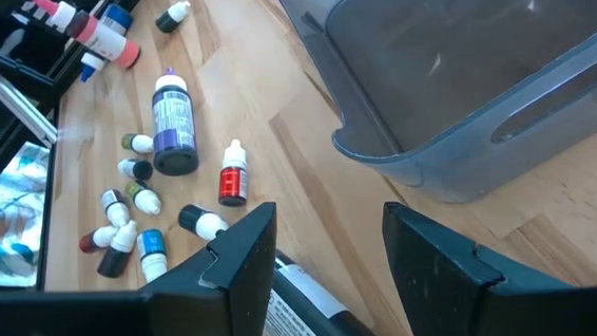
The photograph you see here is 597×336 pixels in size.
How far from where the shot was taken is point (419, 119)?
0.186 metres

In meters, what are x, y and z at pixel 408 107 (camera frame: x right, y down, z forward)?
(0.062, -0.034, 0.192)

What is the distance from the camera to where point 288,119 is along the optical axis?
0.806 feet

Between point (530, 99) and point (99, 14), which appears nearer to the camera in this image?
point (530, 99)

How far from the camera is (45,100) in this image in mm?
578

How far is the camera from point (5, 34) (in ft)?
1.724

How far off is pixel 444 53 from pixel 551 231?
0.108 m

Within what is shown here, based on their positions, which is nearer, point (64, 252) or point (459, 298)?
point (459, 298)

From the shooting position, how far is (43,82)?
56.2 centimetres

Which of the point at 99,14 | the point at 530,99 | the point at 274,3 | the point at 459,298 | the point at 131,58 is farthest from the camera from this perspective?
the point at 99,14

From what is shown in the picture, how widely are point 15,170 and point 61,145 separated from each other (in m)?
0.221

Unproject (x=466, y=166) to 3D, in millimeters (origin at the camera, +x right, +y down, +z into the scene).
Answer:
(58, -1, 117)

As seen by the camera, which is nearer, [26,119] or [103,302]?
[103,302]

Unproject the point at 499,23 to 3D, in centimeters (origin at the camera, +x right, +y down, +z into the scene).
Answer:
(10.7, -7.6, 17.7)

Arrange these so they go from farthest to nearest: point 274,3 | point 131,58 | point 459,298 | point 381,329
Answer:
point 131,58, point 274,3, point 381,329, point 459,298

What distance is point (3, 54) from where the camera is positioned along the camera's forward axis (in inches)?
20.78

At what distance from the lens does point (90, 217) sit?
0.372 m

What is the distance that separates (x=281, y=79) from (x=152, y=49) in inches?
10.06

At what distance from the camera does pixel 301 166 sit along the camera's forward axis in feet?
0.734

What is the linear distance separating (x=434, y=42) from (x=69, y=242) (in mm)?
407

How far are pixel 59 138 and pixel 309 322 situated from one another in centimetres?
53.5

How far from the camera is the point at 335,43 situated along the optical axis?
24.4 cm
